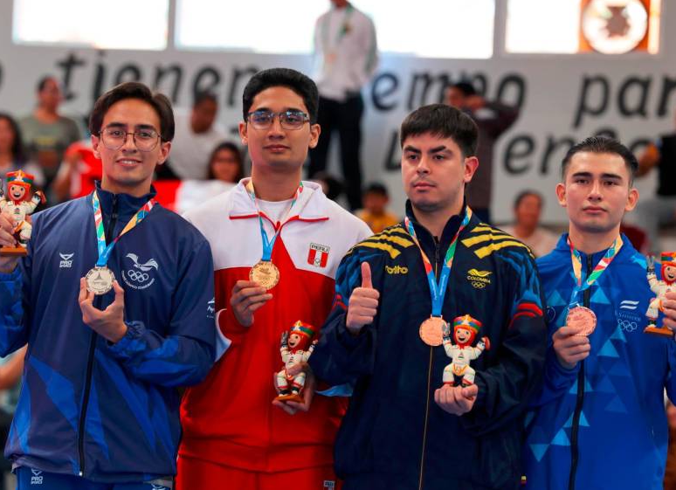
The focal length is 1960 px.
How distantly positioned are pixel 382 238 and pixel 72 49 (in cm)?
1828

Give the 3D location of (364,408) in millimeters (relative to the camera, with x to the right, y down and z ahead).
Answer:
(102, 627, 7504)

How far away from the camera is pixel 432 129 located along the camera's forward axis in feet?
25.9

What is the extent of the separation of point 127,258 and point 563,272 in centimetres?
180

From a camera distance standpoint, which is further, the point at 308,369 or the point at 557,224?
the point at 557,224

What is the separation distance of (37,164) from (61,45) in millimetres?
4412

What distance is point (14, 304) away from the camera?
7308 mm

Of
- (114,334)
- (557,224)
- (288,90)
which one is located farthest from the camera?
(557,224)

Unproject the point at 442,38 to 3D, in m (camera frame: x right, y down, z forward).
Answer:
(1.33, -2.62, 24.86)

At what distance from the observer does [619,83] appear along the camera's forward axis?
24.4 meters

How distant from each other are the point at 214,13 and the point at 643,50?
558 centimetres

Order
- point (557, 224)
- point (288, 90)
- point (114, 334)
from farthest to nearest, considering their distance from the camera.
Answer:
point (557, 224) → point (288, 90) → point (114, 334)

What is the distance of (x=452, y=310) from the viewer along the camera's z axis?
7.47 m

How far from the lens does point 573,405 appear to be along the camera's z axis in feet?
24.9

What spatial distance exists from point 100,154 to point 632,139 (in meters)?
17.0

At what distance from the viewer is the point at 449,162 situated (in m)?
7.88

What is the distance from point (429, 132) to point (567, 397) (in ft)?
3.97

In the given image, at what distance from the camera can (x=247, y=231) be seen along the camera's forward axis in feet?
27.0

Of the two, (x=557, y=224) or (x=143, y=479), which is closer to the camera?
(x=143, y=479)

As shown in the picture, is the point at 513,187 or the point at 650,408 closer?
the point at 650,408

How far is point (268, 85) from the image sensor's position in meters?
8.38

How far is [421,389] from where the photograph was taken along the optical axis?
7356mm

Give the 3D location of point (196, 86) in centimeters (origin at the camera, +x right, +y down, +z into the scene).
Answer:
(-183, -204, 2520)
